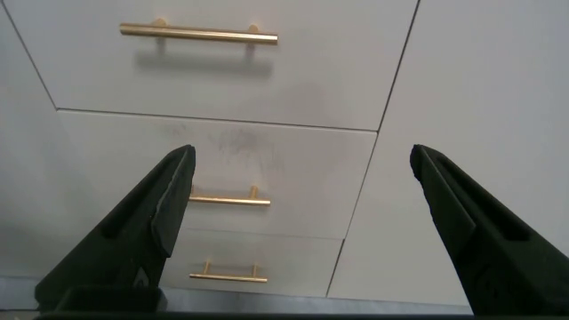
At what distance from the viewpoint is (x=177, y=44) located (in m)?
0.31

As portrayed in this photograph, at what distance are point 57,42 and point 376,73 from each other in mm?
345

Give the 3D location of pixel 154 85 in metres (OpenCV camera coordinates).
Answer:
(-0.150, -0.086, 0.336)

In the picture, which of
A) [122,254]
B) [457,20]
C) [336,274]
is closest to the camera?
[122,254]

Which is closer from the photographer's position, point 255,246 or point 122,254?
point 122,254

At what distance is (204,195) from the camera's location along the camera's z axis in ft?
1.51

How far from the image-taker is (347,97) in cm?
35.1

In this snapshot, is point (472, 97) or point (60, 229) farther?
point (60, 229)

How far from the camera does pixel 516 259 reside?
7.0cm

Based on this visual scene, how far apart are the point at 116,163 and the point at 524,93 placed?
21.53 inches

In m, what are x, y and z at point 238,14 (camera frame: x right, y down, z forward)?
(-0.044, -0.144, 0.287)

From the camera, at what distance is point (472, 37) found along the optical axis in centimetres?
30.3

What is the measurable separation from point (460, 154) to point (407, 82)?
0.16 metres

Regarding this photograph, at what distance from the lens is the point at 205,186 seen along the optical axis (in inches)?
17.70

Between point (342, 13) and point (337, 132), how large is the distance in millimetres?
146

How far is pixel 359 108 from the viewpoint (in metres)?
0.36

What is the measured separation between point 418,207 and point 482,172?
0.11m

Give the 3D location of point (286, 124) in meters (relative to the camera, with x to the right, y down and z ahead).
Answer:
(0.005, -0.045, 0.378)

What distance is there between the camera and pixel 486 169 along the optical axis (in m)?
0.43

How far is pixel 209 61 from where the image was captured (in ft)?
1.05

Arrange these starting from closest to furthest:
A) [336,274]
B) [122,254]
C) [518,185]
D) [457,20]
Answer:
[122,254], [457,20], [518,185], [336,274]

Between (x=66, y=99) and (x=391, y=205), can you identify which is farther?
(x=391, y=205)

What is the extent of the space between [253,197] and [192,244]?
20.0 centimetres
